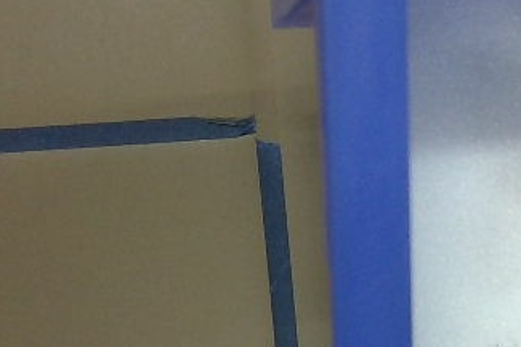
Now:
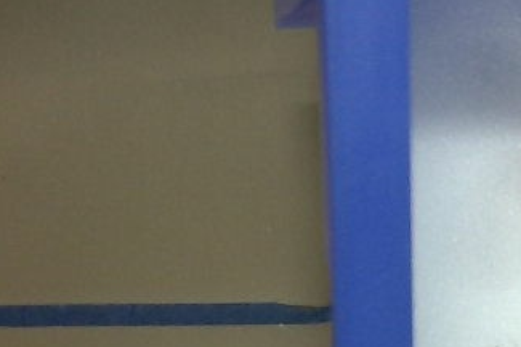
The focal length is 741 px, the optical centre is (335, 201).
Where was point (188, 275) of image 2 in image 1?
[99, 91]
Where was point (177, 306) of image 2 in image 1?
[90, 124]
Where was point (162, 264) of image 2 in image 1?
[72, 80]
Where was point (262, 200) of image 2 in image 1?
[169, 5]
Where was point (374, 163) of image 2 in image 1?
moved
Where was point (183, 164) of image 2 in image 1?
out of view
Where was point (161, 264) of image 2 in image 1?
[70, 80]
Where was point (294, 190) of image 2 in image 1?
out of view
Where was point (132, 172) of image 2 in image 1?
out of view
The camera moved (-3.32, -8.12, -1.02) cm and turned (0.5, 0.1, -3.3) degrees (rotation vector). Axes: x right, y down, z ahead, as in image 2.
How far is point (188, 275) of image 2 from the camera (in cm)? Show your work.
Same point in image 1: (99, 91)
Lens distortion: small
Corrected for the turn = (99, 91) rotated by (-0.5, -0.1, 3.3) degrees = (104, 84)
Disparity in y = 84 - 275 = -191 px
Pixels from centre = 84 - 201 = -117 px
Depth = (focal length · move down - pixels from centre · move ahead) / disparity = (741 · (-8.12) - (-117) · (-1.02)) / (-191) = (-6016.92 - 119.34) / (-191) = -6136.26 / (-191) = 32.1 cm
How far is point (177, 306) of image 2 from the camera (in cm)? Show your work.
Same point in image 1: (90, 124)
Lens distortion: small
Corrected for the turn = (90, 124) rotated by (-0.5, -0.1, 3.3) degrees = (93, 116)
Disparity in y = 116 - 306 = -190 px
Pixels from centre = 116 - 201 = -85 px
Depth = (focal length · move down - pixels from centre · move ahead) / disparity = (741 · (-8.12) - (-85) · (-1.02)) / (-190) = (-6016.92 - 86.7) / (-190) = -6103.62 / (-190) = 32.1 cm
